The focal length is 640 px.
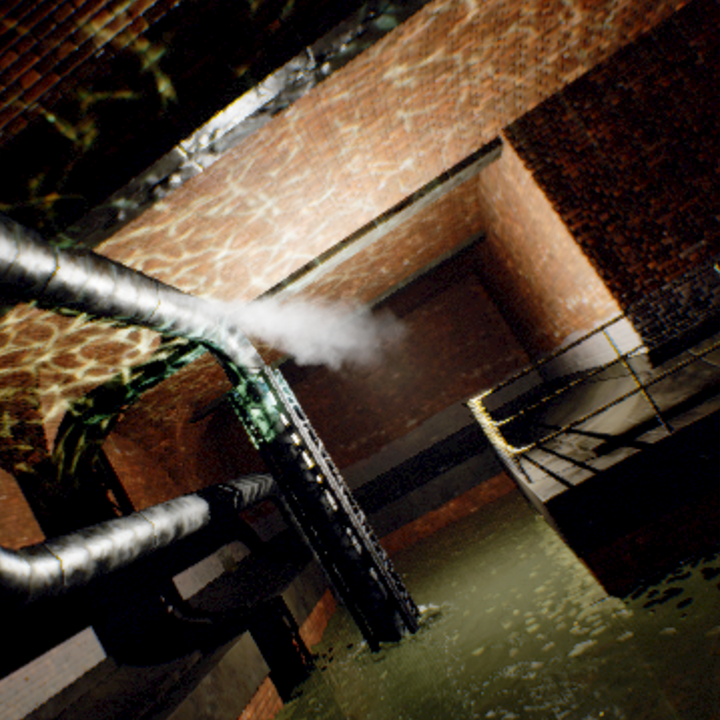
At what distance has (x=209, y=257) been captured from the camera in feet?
28.4

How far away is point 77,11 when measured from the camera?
4.07m

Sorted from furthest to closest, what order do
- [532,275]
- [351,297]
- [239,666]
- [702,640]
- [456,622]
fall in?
[456,622]
[351,297]
[532,275]
[239,666]
[702,640]

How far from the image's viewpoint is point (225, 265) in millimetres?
9075

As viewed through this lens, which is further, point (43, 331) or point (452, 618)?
point (452, 618)

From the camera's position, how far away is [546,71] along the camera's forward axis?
9.22 m

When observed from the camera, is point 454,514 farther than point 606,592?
Yes

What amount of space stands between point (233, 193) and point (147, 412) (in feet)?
25.8

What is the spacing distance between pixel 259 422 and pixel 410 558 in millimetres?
8871

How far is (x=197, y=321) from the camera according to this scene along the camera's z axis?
28.2ft

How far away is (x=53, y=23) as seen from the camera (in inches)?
159

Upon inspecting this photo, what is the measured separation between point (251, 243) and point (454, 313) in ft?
37.9

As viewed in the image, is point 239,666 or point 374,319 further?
point 374,319

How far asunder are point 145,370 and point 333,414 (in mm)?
10082

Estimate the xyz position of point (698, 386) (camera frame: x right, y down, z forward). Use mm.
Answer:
(3957, 359, 8100)

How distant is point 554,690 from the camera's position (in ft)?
45.7

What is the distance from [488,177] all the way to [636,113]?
272 centimetres

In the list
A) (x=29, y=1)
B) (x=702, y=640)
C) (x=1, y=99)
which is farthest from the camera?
(x=702, y=640)

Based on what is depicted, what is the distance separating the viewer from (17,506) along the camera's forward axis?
9.64m

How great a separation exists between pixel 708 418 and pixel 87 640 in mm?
9007

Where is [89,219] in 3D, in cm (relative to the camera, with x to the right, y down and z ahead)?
(-234, -118, 538)

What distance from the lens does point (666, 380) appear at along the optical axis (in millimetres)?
8783

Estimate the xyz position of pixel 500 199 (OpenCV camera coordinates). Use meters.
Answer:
(2.39, -2.76, 11.92)
